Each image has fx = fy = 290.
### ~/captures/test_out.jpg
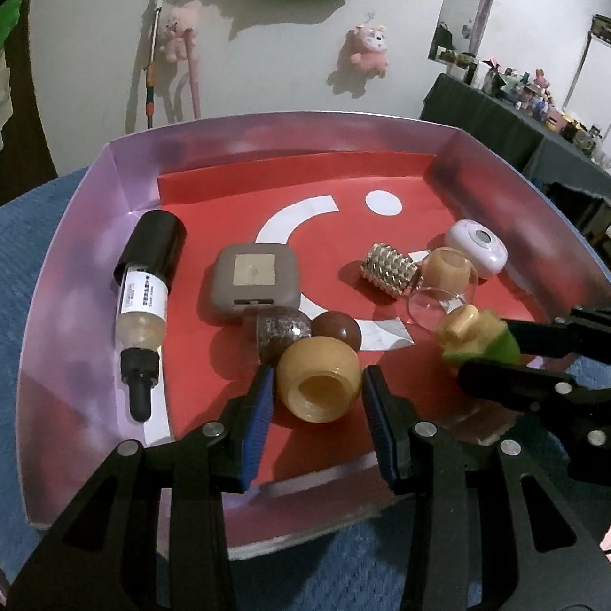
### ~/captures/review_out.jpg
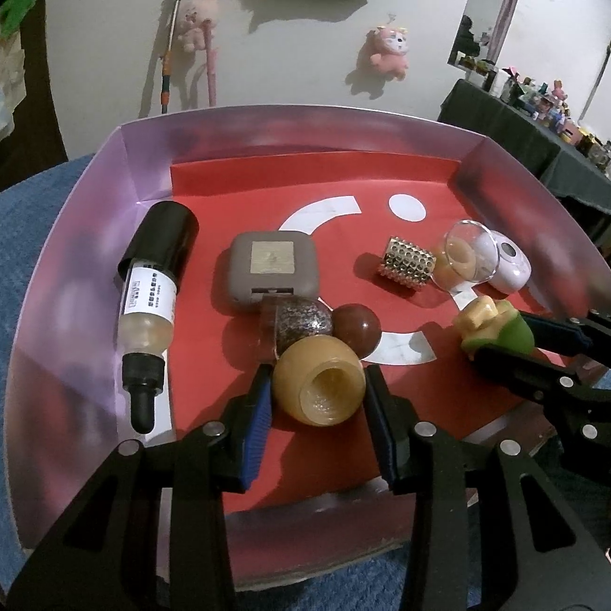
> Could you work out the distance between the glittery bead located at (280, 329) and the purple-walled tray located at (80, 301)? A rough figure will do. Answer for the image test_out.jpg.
0.10 metres
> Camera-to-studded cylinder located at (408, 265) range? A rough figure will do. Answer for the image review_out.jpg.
0.16 metres
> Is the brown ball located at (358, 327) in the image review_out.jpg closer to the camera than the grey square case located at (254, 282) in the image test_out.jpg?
yes
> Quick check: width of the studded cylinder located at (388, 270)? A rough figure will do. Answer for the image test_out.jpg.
0.03 metres
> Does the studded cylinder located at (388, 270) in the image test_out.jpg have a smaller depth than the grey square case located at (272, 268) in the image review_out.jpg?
no
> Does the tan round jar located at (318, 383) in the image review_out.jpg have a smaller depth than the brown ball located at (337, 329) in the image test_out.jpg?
yes
